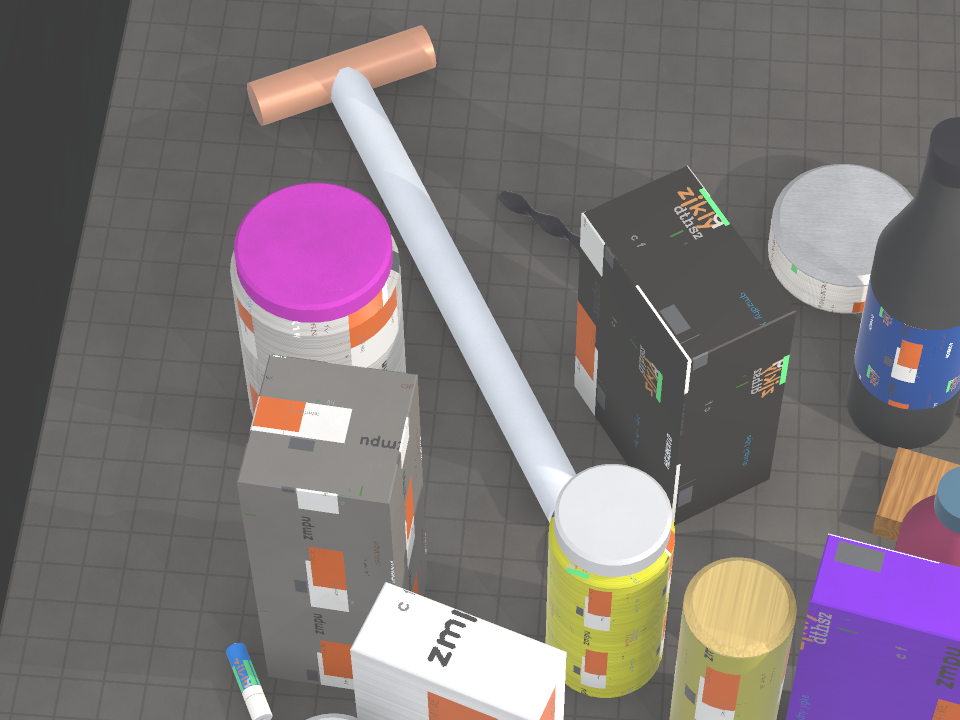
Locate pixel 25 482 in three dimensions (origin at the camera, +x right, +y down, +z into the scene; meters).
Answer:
(-0.373, 0.101, 2.183)

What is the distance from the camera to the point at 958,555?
1266 millimetres

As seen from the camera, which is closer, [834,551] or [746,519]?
[834,551]

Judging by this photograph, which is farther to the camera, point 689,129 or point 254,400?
point 689,129

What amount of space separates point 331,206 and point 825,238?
295mm

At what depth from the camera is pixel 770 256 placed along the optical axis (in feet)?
4.934

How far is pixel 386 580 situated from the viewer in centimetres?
126.1

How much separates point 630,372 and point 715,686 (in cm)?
18.7

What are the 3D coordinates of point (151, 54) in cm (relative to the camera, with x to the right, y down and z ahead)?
(-19.8, -18.4, 160.1)

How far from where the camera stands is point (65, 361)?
4.854ft

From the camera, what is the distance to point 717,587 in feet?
4.087

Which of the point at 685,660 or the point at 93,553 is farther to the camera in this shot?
the point at 93,553

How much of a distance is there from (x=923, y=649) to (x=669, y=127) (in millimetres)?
455

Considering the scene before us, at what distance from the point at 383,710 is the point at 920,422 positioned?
1.218ft

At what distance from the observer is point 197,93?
1.584 meters

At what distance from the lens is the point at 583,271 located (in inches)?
53.92

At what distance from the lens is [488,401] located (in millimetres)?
1445
